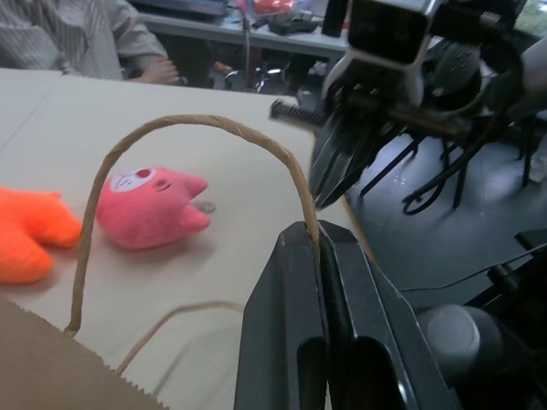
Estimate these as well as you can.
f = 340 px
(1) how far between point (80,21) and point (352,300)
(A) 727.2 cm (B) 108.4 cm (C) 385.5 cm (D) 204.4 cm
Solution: B
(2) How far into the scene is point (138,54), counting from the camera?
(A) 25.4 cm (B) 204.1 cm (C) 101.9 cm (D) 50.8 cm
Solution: C
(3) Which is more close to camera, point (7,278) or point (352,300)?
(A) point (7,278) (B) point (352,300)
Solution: B
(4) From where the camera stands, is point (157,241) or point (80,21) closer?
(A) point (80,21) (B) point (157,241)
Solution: B
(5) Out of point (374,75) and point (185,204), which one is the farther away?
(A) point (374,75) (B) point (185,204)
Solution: B
